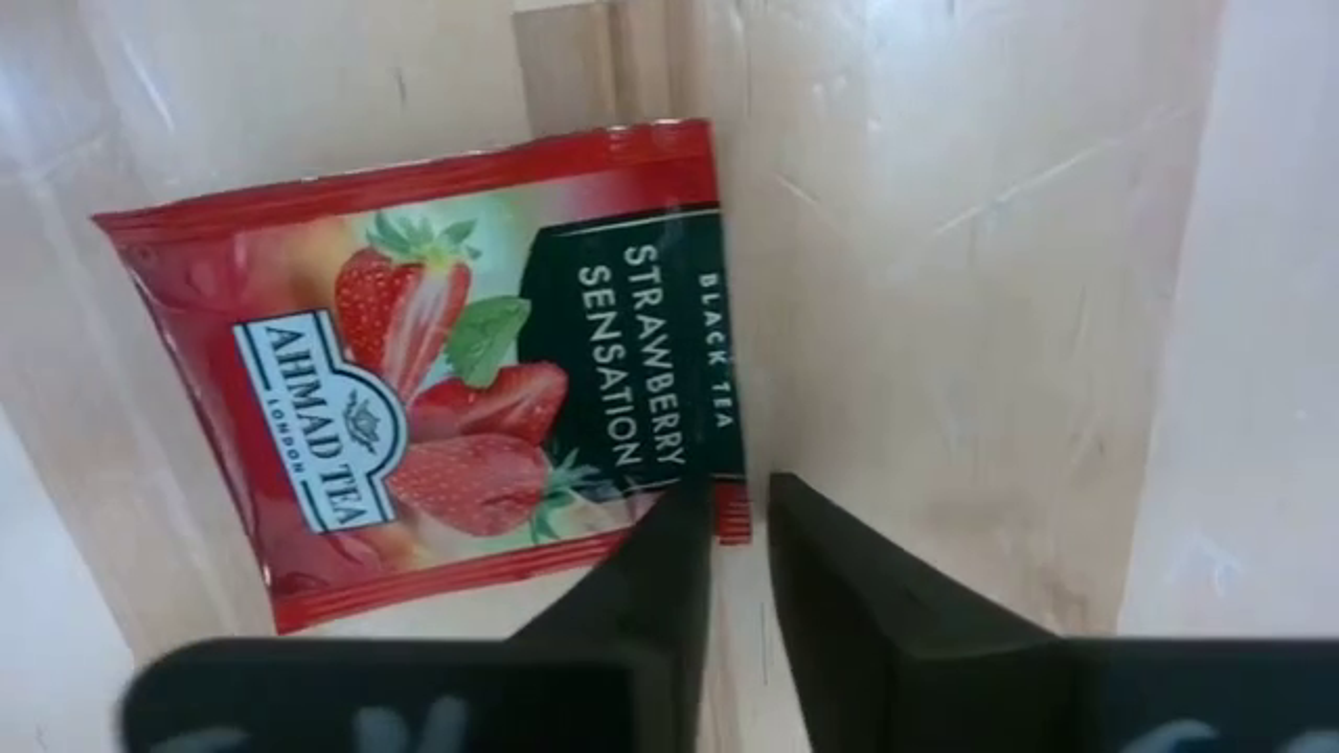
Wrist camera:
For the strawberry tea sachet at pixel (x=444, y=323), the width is 7.0 cm.
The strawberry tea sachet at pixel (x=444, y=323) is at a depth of 8.3 cm.
